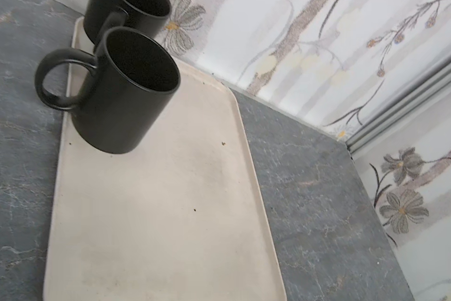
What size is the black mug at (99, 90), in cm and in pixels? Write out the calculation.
Actual size ≈ 11.5 cm
Edge pixels: (72, 121), (149, 36)
Size in the image = √((149 − 72)² + (121 − 36)²) = 115 px
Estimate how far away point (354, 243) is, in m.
0.608
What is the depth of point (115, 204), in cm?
32.4
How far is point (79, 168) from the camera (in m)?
0.319
